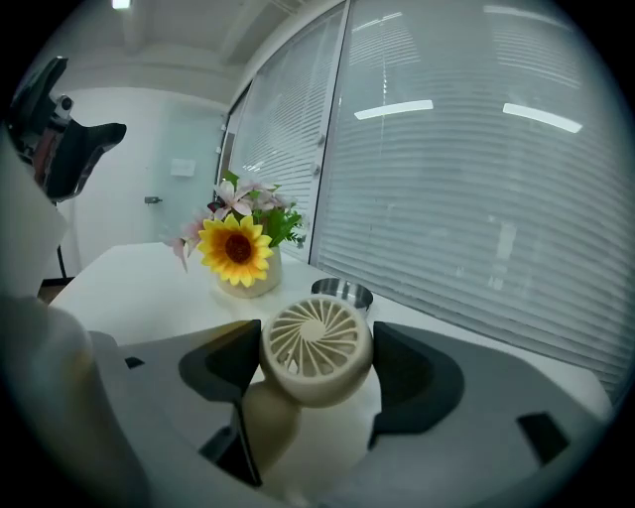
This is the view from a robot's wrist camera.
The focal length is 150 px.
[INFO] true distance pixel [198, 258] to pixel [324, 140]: 0.494 meters
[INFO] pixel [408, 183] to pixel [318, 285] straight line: 0.270 meters
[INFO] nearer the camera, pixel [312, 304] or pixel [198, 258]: pixel [312, 304]
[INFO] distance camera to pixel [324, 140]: 0.383 meters
